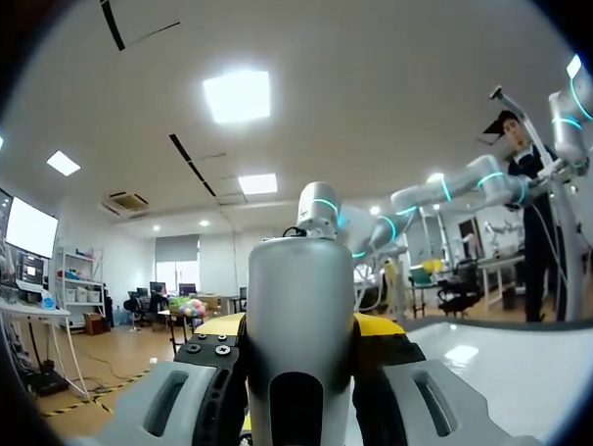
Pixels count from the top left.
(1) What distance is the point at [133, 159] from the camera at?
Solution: ~203.5 centimetres.
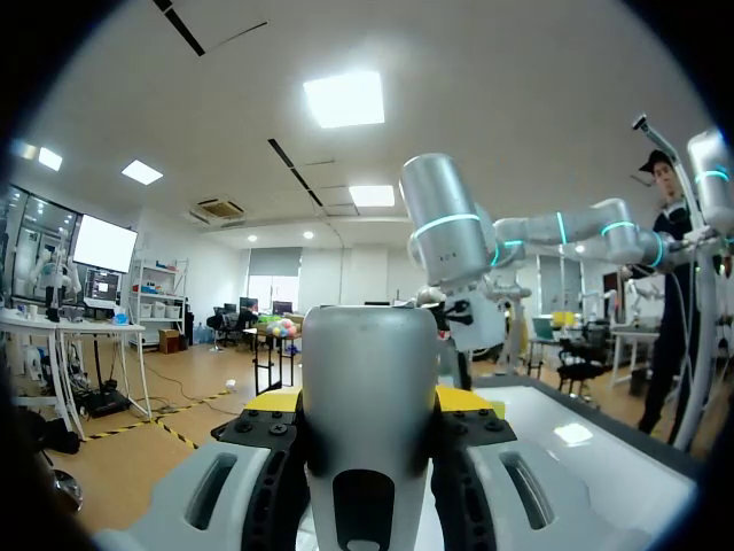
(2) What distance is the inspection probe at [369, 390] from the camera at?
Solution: ~7.1 centimetres.
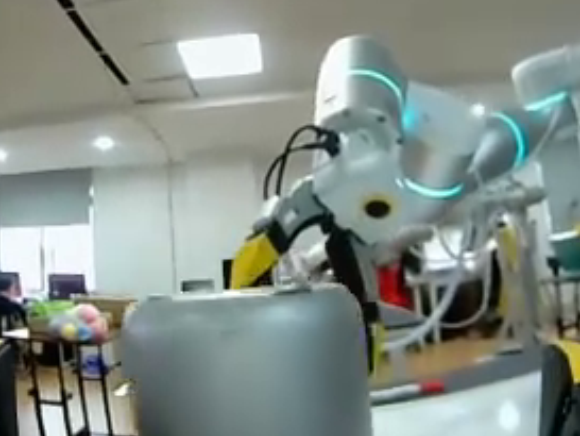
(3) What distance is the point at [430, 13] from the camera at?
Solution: ~291.6 centimetres.
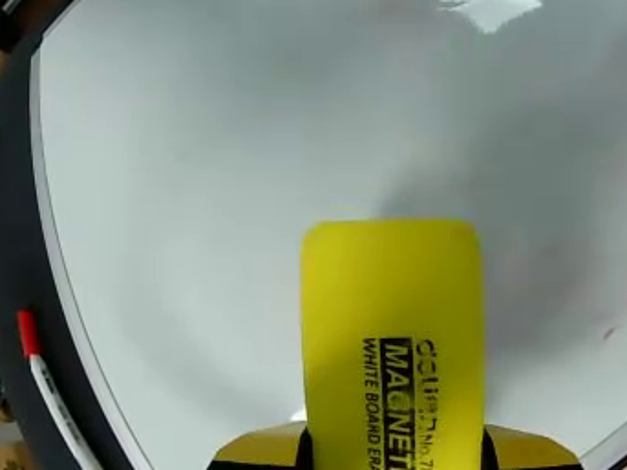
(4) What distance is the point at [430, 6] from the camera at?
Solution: ~19.2 centimetres.
